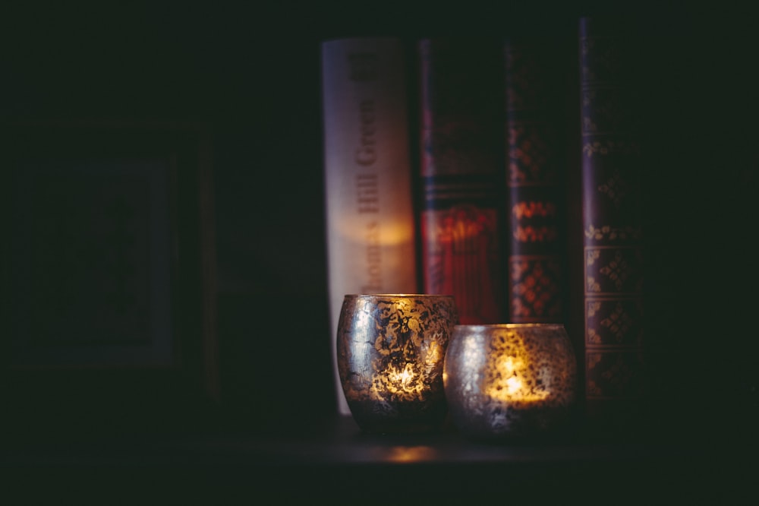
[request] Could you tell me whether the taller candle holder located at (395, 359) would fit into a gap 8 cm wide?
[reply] Yes
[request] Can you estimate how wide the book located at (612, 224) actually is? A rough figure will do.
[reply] 3 cm
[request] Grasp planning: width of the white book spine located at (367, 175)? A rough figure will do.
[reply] 5 cm
